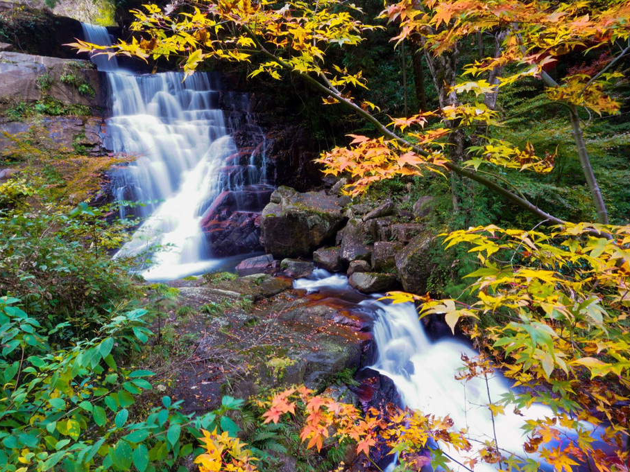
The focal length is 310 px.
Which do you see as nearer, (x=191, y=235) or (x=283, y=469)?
(x=283, y=469)

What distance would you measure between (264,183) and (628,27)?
1111 centimetres

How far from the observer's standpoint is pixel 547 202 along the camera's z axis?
5.51 metres

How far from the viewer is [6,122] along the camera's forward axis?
944 cm

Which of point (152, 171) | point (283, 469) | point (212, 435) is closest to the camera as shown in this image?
point (212, 435)

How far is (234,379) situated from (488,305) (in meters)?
3.02

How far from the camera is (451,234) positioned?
1376 mm

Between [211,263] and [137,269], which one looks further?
[211,263]

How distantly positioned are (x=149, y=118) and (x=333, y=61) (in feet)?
26.3

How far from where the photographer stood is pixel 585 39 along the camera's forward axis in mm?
1698

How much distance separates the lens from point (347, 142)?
14.0 meters

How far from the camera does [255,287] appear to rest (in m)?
6.53

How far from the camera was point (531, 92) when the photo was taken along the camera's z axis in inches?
390

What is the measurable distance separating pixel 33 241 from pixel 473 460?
3.87 metres

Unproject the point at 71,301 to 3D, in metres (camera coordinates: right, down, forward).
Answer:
(-2.26, 0.61, 2.77)

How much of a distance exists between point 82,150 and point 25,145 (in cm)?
159

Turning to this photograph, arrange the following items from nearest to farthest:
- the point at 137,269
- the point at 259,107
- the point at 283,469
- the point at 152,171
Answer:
the point at 283,469 < the point at 137,269 < the point at 152,171 < the point at 259,107

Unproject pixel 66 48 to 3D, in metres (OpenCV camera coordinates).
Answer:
(-11.51, -8.71, 13.85)

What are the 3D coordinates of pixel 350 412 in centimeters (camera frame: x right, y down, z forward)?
(25, 128, 223)

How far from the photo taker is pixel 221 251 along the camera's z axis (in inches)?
384

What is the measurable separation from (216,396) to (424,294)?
166 inches

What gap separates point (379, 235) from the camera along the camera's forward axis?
772 cm

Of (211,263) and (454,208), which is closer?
(454,208)
